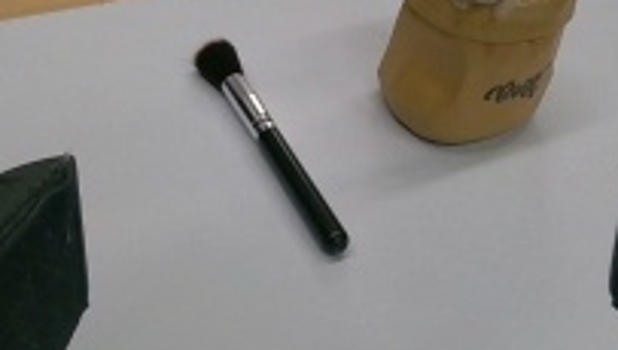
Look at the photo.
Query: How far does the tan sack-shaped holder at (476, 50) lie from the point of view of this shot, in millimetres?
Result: 293 millimetres
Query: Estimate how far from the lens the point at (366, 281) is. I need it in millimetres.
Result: 265 millimetres
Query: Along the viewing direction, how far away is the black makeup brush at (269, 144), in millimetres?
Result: 307 millimetres
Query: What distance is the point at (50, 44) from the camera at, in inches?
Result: 14.6 inches
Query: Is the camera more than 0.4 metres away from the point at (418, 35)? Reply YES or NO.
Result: NO
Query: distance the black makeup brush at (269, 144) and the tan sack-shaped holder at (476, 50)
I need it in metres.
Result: 0.102 metres
